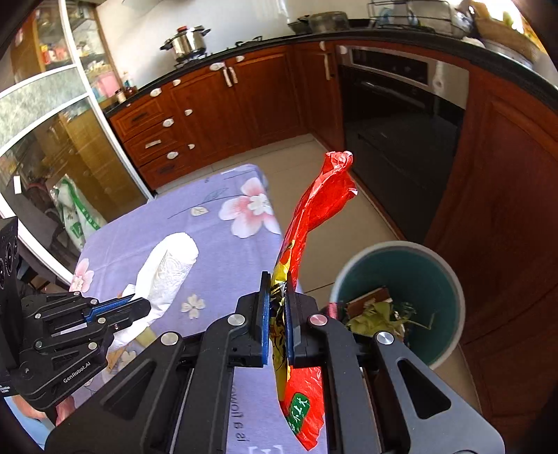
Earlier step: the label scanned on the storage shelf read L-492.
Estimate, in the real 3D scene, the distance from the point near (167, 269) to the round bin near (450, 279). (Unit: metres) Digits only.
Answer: 0.405
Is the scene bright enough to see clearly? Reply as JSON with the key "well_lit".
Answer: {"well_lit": true}
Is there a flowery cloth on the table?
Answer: Yes, a purple cloth with a flower pattern covers the table.
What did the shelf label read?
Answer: L-492
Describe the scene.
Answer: This is a kitchen with reddish-brown wooden cabinets, a dark countertop and a built-in oven. A black gripper is in the foreground with a red wrapper at its jaws, above a table with a purple floral cloth. An open round bin with some waste in it stands on the tiled floor.
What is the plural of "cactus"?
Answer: The plural of "cactus" is "cacti" or "cactuses".
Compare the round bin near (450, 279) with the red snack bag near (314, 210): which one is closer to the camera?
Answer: red snack bag
